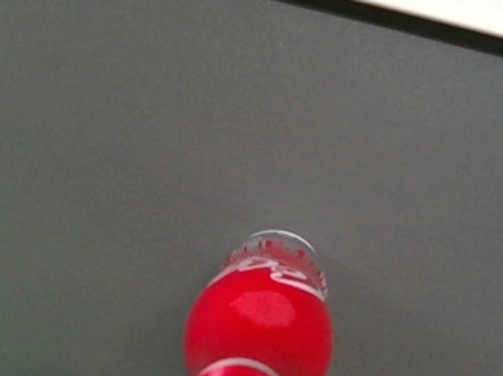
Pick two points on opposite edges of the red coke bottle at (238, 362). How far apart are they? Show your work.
Physical size ≈ 4.6 cm
Opposite edges: (185, 356), (324, 373)
Size in the image = sqrt((324 - 185)^2 + (373 - 356)^2) = 140 px
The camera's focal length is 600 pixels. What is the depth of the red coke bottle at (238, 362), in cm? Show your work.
Distance = focal length * physical size / size in the image = 600 * 4.6 / 140 = 19.7 cm
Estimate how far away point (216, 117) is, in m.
0.297
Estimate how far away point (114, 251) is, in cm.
31.1
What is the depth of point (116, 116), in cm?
29.9
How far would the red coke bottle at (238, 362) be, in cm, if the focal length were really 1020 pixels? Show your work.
Distance = focal length * physical size / size in the image = 1020 * 4.6 / 140 = 33.5 cm
